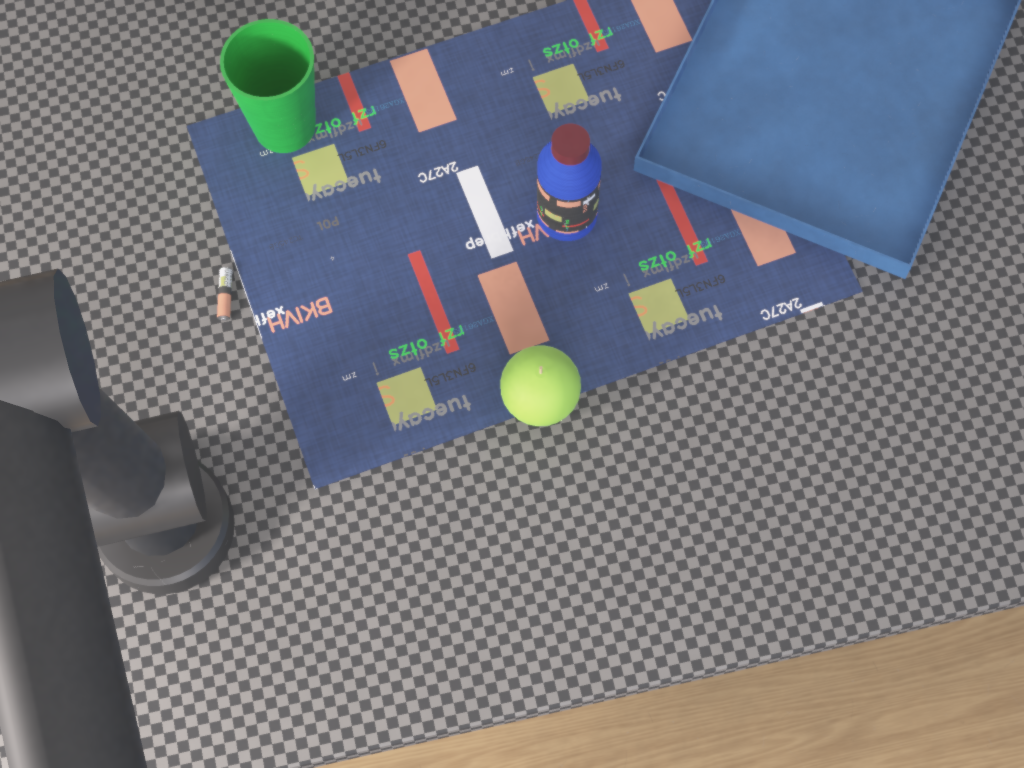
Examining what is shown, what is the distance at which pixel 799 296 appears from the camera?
138.2 cm

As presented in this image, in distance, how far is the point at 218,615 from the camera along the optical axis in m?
1.293

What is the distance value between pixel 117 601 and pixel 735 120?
653 mm

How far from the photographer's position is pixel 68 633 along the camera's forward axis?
78.6 centimetres

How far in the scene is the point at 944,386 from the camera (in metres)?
1.355

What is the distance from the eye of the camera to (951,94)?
1.446 metres

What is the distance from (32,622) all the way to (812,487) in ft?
2.343

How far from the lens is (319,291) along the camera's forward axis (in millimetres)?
1388

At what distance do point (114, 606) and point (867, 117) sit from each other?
0.749 metres

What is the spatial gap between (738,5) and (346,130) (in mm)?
365

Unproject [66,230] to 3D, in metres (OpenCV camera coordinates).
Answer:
(-0.377, -0.130, 1.412)

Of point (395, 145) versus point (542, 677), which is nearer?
point (542, 677)

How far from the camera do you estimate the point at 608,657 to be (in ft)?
4.195

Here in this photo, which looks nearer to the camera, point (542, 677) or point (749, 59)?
point (542, 677)

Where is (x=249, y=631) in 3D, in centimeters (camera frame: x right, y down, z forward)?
(-20.3, 19.1, 128.8)

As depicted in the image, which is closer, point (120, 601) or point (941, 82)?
point (120, 601)

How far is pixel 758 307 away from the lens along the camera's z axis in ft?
4.525
